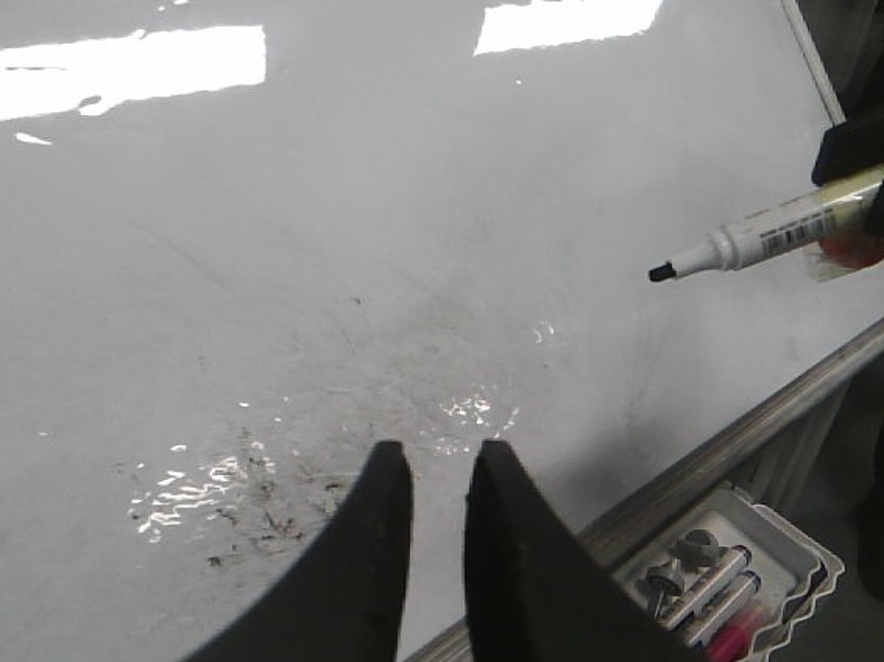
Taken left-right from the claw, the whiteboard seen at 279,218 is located 6 centimetres to the left.
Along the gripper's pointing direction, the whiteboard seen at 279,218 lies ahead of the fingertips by 18 centimetres.
